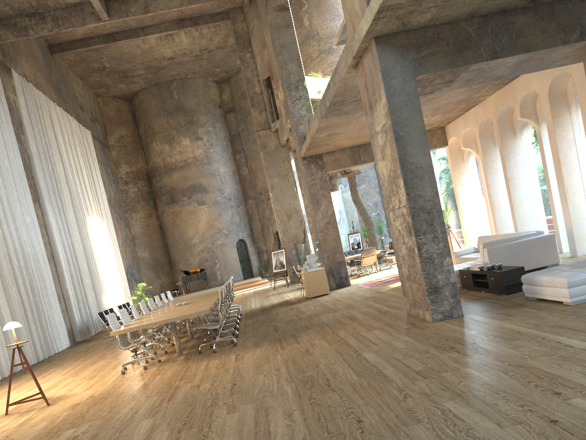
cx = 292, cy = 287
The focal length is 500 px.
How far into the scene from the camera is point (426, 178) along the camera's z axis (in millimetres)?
6735

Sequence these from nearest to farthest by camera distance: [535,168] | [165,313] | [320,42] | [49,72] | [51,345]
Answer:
[165,313], [51,345], [320,42], [49,72], [535,168]

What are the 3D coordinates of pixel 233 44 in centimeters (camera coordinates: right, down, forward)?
(-284, -1165, 2414)

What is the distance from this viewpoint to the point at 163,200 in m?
27.8

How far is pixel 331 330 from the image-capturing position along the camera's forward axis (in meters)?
8.07

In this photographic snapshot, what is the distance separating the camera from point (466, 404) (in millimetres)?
3709

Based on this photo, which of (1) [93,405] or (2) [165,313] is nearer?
(1) [93,405]

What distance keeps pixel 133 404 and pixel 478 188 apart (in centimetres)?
2746

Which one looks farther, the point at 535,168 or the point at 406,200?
the point at 535,168

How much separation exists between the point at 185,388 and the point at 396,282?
7767 mm

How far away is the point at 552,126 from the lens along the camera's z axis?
386 inches

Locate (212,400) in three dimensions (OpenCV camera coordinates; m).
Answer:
(-0.88, 1.22, 5.47)

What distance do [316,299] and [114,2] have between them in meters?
10.1

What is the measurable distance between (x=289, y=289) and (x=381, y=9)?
13101 millimetres

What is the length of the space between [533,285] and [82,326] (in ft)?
45.3

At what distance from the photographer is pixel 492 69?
719 centimetres

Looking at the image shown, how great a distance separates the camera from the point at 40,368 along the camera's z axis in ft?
38.7

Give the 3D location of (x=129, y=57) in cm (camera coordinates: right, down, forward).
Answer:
(-746, -1050, 2289)

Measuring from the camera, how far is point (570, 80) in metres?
9.58

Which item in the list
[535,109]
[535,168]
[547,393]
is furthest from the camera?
[535,168]

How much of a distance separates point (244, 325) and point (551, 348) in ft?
24.6

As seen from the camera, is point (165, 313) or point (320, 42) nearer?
point (165, 313)

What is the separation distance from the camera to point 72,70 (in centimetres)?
2298
